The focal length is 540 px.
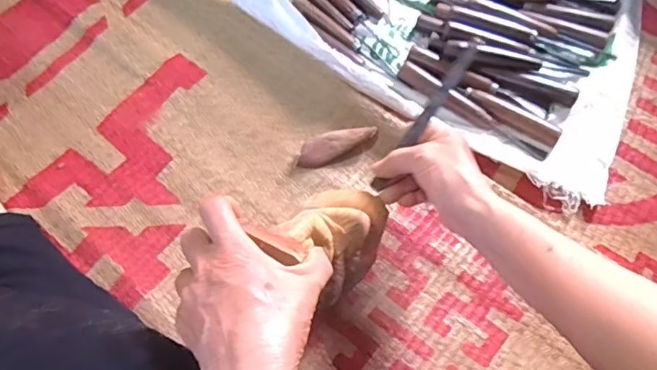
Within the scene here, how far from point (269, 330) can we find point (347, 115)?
338 millimetres

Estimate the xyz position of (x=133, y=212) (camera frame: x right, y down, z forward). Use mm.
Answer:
(-209, 29, 578)

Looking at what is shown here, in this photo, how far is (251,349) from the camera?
12.00 inches

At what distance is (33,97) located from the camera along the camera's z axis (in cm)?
62.9

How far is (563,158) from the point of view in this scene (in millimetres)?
596

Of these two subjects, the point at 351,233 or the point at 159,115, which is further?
the point at 159,115

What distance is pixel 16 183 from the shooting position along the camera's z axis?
0.583m

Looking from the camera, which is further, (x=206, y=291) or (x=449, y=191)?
(x=449, y=191)

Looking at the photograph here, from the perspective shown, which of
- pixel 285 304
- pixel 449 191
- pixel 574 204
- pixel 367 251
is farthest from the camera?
pixel 574 204

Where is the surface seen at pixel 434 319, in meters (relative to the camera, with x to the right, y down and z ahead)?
(0.106, 0.134, 0.538)

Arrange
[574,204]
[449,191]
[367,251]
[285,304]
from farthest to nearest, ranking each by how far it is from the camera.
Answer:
[574,204], [367,251], [449,191], [285,304]

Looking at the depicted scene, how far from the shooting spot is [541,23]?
64.7cm

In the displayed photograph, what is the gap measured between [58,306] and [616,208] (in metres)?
0.550

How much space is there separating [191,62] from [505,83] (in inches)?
14.60

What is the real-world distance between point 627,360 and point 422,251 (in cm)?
24.4

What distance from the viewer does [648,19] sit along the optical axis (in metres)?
0.669

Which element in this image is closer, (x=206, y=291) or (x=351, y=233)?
(x=206, y=291)

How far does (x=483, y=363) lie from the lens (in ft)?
1.698

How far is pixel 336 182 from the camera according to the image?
590 millimetres

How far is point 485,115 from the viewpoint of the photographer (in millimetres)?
611

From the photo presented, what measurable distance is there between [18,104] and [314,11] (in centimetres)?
36.3

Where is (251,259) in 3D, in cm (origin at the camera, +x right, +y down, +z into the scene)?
(-4.9, 4.7, 34.2)

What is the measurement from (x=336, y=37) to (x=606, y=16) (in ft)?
1.073
